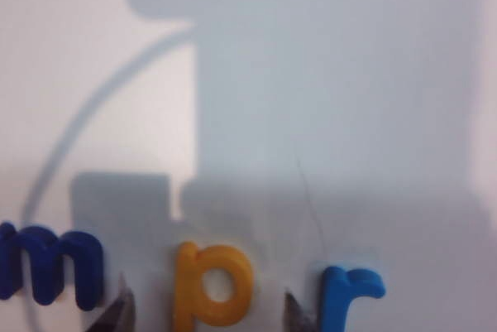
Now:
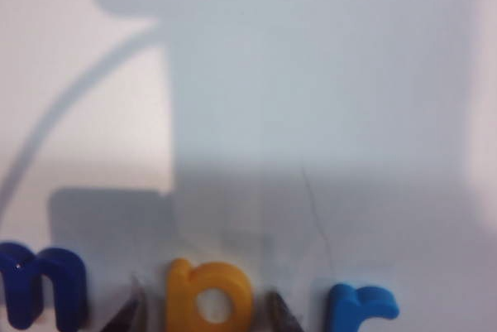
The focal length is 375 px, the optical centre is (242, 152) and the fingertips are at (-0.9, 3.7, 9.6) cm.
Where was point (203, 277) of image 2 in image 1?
[208, 258]
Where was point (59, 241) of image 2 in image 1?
[79, 225]
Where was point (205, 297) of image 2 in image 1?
[210, 276]
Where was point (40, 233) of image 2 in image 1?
[63, 218]
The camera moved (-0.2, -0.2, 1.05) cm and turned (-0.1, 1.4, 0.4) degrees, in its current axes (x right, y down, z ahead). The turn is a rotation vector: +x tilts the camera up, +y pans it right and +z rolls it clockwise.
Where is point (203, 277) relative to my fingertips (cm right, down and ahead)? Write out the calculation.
In image 1: (208, 258)
Lens distortion: small
Corrected for the turn = (208, 258) rotated by (0.1, -1.4, -0.4) degrees = (199, 258)
Disparity in y = 258 - 277 = -19 px
Pixels from centre = 258 - 152 = 106 px
Depth = (focal length * move down - pixels from centre * move ahead) / disparity = (375 * (-0.2) - 106 * 1.05) / (-19) = (-75 - 111.3) / (-19) = -186.3 / (-19) = 9.8 cm
Right of the camera = (x - centre x) * depth / focal length = (203 - 242) * 9.8 / 375 = -1.0 cm
Down from the camera = (y - centre y) * depth / focal length = (277 - 152) * 9.8 / 375 = 3.3 cm
Offset = (right, down, depth) - fingertips = (-1.0, 3.3, 9.8) - (-0.9, 3.7, 9.6) = (-0.1, -0.4, 0.2) cm
Would closing now pinch that exact spot? yes
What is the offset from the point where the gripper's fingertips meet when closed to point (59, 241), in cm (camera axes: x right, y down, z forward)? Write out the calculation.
In image 1: (79, 225)
Lens distortion: small
Corrected for the turn = (79, 225) rotated by (0.1, -1.4, -0.4) degrees = (69, 226)
Disparity in y = 226 - 241 = -15 px
Pixels from centre = 226 - 152 = 74 px
Depth = (focal length * move down - pixels from centre * move ahead) / disparity = (375 * (-0.2) - 74 * 1.05) / (-15) = (-75 - 77.7) / (-15) = -152.7 / (-15) = 10.2 cm
Right of the camera = (x - centre x) * depth / focal length = (59 - 242) * 10.2 / 375 = -5.0 cm
Down from the camera = (y - centre y) * depth / focal length = (241 - 152) * 10.2 / 375 = 2.4 cm
Offset = (right, down, depth) - fingertips = (-5.0, 2.4, 10.2) - (-0.9, 3.7, 9.6) = (-4.1, -1.3, 0.6) cm
Would closing now pinch that exact spot? maybe
